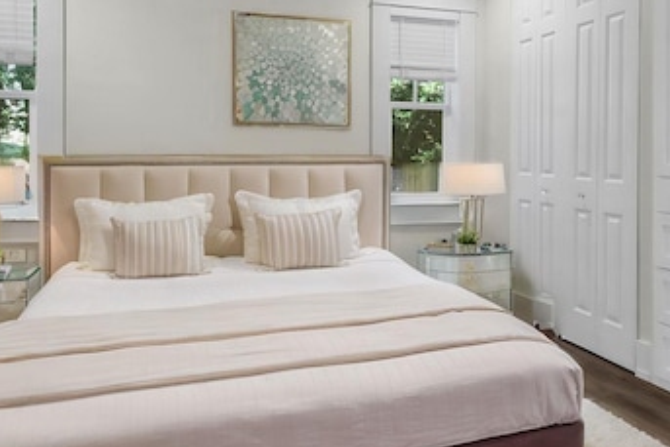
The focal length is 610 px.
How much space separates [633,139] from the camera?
3.20 m

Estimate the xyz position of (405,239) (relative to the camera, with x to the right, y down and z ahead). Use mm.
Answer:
(521, 102, 4485)

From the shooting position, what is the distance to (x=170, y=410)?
174 cm

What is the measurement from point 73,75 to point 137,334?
2.26m

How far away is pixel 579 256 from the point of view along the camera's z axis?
373 centimetres

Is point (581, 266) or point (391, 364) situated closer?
point (391, 364)

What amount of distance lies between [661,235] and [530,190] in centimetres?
116

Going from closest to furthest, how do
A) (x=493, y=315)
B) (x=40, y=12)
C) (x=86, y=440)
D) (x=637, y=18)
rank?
(x=86, y=440) → (x=493, y=315) → (x=637, y=18) → (x=40, y=12)

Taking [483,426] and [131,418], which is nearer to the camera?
[131,418]

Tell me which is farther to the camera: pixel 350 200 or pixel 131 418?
pixel 350 200

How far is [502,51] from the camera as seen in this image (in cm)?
433

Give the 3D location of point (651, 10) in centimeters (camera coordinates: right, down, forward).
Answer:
(165, -111, 301)

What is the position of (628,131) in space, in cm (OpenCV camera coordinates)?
(160, -51, 323)

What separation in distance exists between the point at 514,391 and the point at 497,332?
9.0 inches

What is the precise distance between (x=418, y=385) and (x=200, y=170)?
7.77 feet

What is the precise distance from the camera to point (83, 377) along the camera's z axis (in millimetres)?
1840

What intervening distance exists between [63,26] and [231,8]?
1034mm

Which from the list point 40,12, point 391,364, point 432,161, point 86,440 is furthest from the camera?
point 432,161

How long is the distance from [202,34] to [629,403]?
326 cm

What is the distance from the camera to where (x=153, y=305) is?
2668mm

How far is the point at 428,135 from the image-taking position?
4.61 m

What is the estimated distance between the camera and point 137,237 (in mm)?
3168

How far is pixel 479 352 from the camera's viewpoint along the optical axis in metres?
2.09
